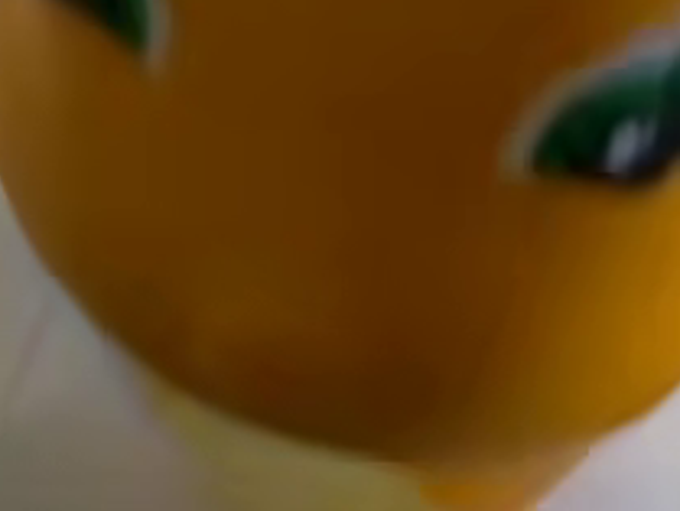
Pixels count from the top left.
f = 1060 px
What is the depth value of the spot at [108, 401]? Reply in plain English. Somewhere near 16.6 cm.
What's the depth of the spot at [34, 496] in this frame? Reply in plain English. I'd say 15.7 cm.
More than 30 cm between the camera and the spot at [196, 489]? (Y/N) N
